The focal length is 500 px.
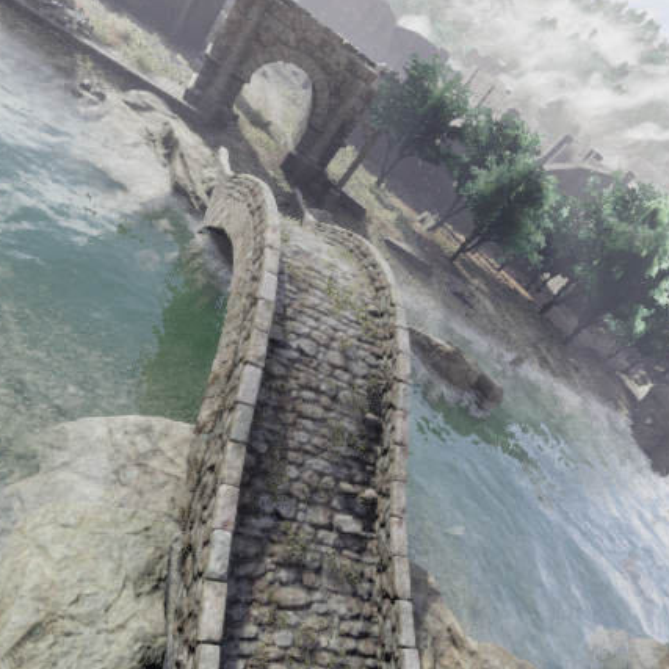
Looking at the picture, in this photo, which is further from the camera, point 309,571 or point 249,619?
point 309,571

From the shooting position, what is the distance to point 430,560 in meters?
14.6

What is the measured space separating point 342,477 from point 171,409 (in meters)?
4.68

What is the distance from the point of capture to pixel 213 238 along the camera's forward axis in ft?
56.0

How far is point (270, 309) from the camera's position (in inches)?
391

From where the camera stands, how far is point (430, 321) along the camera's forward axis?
1099 inches

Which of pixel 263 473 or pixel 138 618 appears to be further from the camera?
pixel 263 473

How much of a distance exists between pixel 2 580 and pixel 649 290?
131 feet

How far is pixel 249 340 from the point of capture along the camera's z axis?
952 centimetres

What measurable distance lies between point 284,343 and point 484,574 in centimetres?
1055

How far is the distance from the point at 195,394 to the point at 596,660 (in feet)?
48.2

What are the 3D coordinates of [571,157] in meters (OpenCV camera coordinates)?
(26.27, -19.99, 57.02)

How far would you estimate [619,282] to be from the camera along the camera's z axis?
124 ft

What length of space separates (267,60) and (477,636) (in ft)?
75.5

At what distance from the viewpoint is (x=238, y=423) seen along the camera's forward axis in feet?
28.7

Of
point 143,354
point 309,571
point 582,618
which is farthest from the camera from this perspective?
point 582,618

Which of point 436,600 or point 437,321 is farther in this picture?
point 437,321

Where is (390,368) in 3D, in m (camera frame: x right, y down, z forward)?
(1.29, 0.78, 11.99)

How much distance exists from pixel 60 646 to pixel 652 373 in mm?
74199

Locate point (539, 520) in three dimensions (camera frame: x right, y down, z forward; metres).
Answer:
(8.46, 7.70, 21.99)

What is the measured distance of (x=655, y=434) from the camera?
43446 millimetres

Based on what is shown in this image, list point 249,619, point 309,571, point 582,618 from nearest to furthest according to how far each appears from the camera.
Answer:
point 249,619
point 309,571
point 582,618

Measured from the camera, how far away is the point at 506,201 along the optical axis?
32577mm
